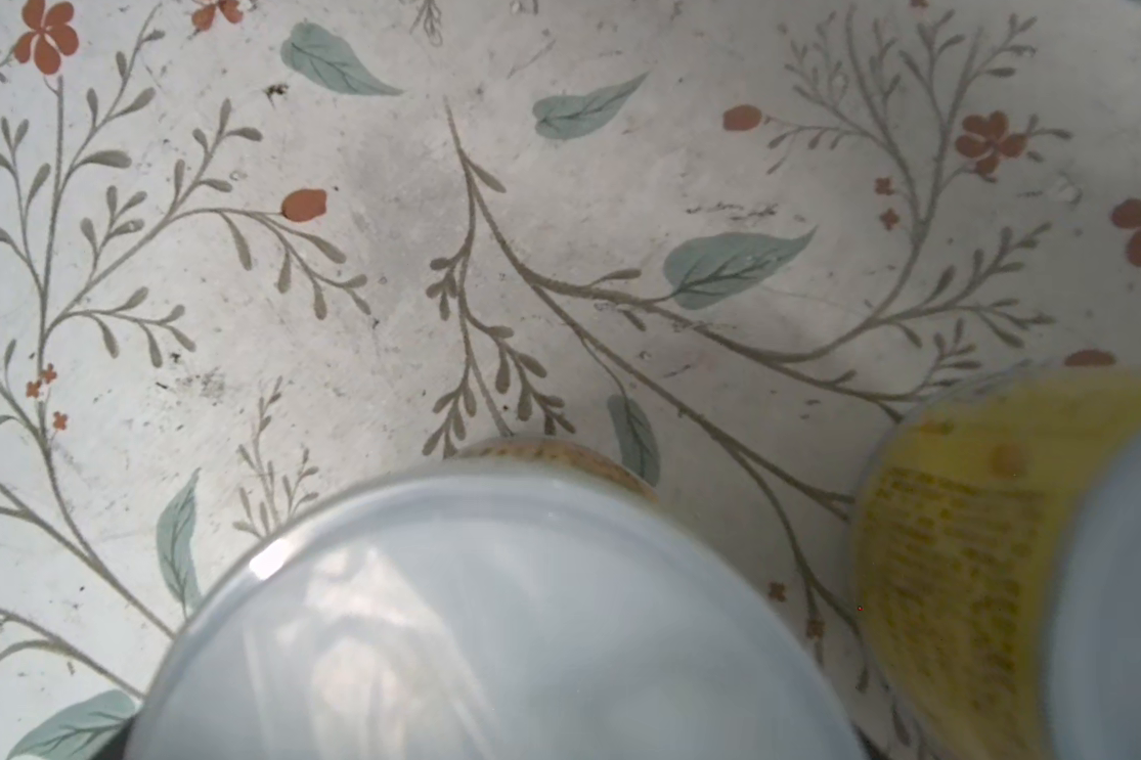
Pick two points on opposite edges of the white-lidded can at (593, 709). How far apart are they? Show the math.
True size ≈ 6.7 cm
Edges: (145, 709), (841, 709)
Size in the image = 841 - 145 = 696 px
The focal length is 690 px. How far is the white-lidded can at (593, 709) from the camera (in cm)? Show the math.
Distance from the camera = focal length × true size / size in the image = 690 × 6.7 / 696 = 6.6 cm
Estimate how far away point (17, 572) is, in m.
0.164
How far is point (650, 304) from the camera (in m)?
0.150
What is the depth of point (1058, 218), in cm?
14.1
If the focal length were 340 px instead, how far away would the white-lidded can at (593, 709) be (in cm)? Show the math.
Distance from the camera = focal length × true size / size in the image = 340 × 6.7 / 696 = 3.3 cm
